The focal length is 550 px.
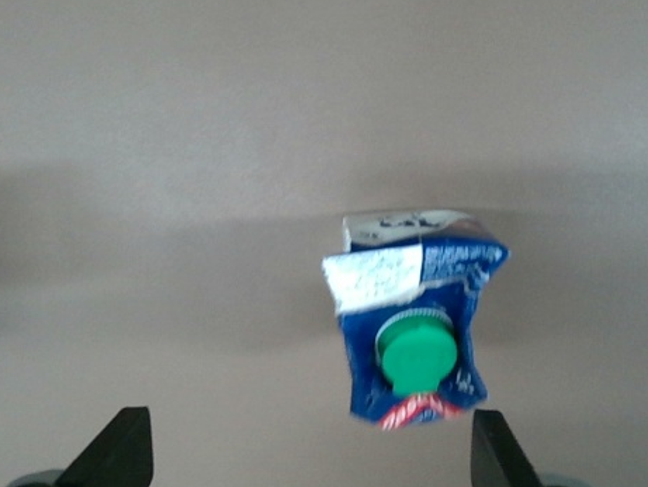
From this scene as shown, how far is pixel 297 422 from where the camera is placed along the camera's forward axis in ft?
1.358

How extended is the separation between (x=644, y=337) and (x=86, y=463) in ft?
1.298

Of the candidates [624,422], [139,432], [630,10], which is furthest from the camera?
[624,422]

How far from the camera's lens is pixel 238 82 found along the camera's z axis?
383mm

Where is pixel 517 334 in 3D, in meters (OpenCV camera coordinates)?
(0.143, 0.067, 0.396)

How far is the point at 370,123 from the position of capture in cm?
38.1

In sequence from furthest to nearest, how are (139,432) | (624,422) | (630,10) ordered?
(624,422)
(630,10)
(139,432)

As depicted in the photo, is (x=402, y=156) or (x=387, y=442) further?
(x=387, y=442)

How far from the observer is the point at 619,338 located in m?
0.392

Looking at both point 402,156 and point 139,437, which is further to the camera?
point 402,156

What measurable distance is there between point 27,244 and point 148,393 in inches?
5.57

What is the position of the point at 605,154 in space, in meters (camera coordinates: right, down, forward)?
(0.199, -0.063, 0.376)

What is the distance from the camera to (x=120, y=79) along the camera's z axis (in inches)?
15.23

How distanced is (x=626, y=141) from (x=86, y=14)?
15.31 inches

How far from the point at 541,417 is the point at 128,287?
323mm

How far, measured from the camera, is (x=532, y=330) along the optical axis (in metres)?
0.395

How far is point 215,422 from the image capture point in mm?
417

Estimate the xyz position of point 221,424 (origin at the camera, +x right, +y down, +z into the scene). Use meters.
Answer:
(-0.078, 0.137, 0.417)

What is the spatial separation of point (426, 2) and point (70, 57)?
0.824 ft

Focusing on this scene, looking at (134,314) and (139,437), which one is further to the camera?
(134,314)

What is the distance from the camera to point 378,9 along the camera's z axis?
0.371 m

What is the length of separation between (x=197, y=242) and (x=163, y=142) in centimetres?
7.5

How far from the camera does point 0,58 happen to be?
1.277ft
